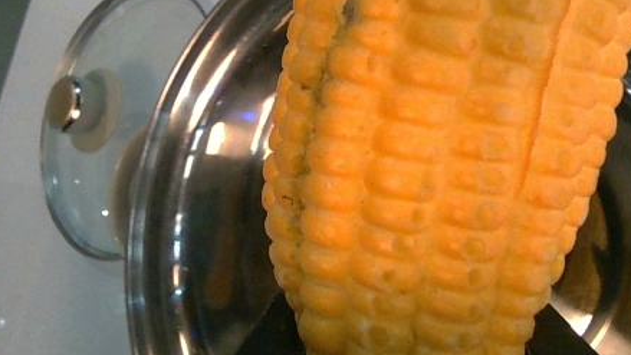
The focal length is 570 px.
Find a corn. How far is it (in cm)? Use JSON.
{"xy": [467, 111], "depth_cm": 6.7}
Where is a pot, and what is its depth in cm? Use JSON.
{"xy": [180, 210], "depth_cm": 26.5}
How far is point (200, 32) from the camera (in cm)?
25.7
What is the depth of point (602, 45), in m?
0.071
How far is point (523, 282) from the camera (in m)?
0.070
